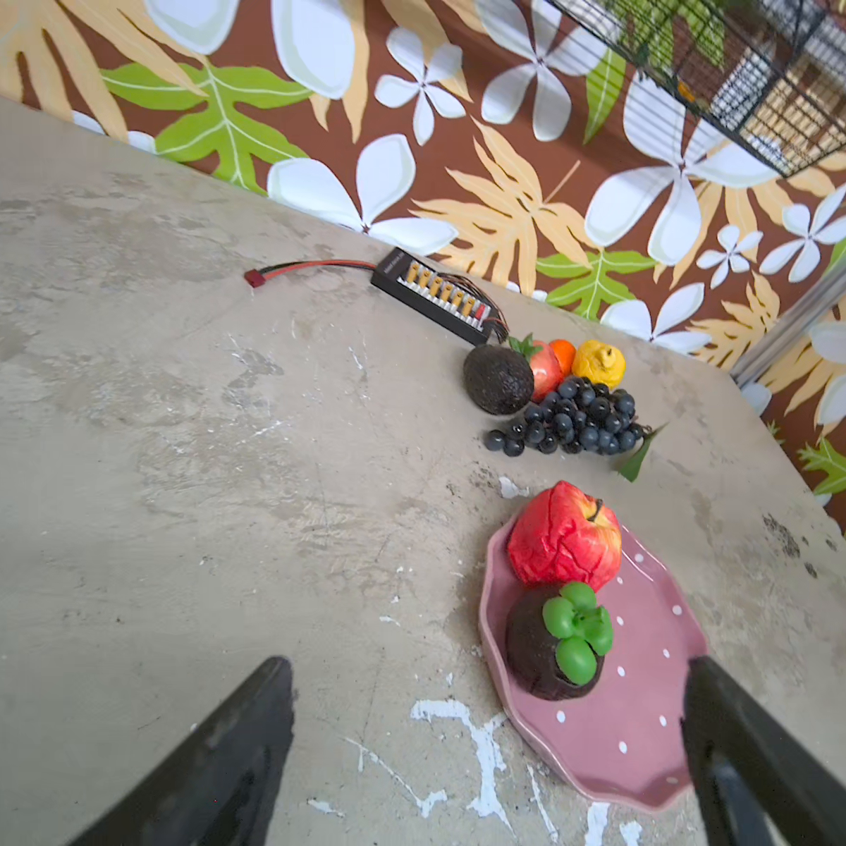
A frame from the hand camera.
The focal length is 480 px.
Query: How far should the jaws open to grab the dark fruit located at column 499, row 377? Roughly is fine.
Result: about 6 centimetres
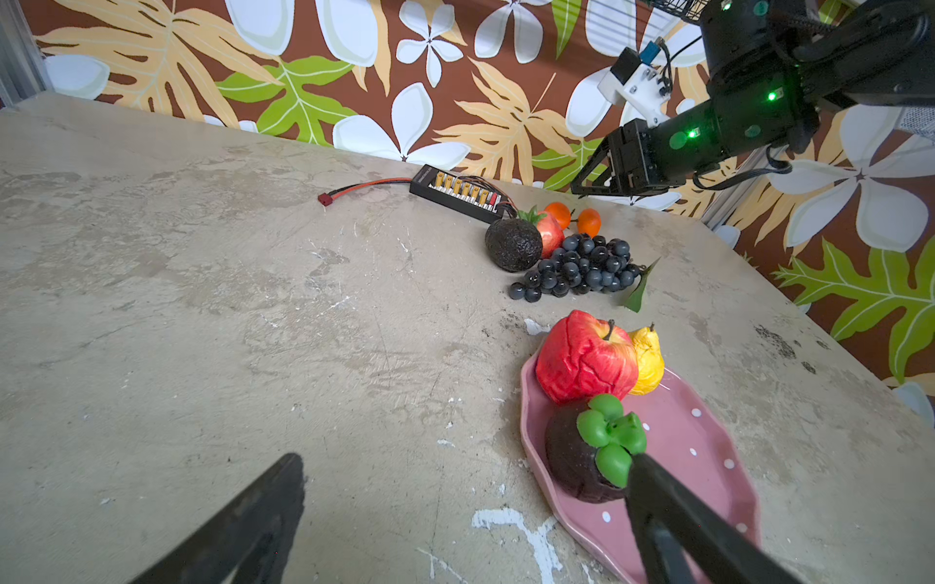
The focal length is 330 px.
Query: How far should the jaws open to grab the avocado located at column 514, row 240? Roughly is fine.
Result: about 6 centimetres
